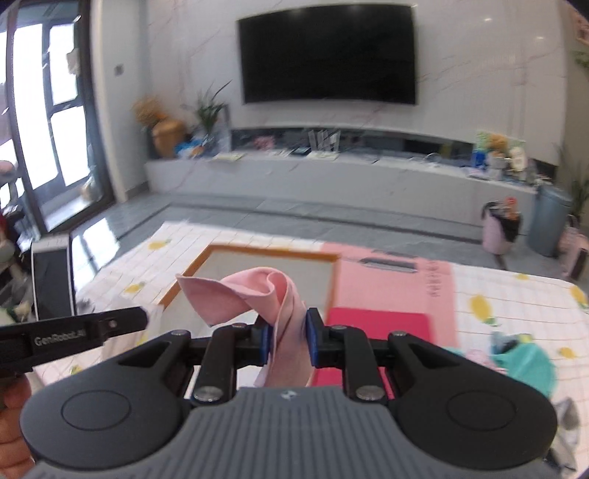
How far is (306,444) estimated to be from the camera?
4.2 centimetres

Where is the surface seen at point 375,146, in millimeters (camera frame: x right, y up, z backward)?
(551, 680, -1672)

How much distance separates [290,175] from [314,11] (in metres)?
1.112

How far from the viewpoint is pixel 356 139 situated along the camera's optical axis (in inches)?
66.60

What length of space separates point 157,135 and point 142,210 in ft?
2.039

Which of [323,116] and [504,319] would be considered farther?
[323,116]

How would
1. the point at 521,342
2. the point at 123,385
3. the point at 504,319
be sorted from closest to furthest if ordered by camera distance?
1. the point at 123,385
2. the point at 521,342
3. the point at 504,319

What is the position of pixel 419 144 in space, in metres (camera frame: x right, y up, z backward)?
(0.820, 0.676, -1.558)

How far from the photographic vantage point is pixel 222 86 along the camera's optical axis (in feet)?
5.783

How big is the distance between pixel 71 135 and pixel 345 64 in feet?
8.660

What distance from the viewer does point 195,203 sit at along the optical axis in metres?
1.908

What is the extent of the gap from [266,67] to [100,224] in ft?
5.611

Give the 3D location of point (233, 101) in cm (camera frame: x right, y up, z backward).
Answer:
(-43.2, 109.4, -181.1)

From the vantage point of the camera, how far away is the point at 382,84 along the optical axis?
135.5cm

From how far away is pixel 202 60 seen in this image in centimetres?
168.5

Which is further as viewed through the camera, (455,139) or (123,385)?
(455,139)

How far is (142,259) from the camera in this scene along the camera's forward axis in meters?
0.597

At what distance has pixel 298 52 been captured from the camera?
140.2cm

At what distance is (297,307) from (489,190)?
1.681 meters

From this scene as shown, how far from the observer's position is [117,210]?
78.93 inches

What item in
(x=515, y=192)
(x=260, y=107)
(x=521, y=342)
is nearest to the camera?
(x=521, y=342)

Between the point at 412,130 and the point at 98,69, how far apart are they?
2.463m

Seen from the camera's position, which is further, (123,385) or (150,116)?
(150,116)
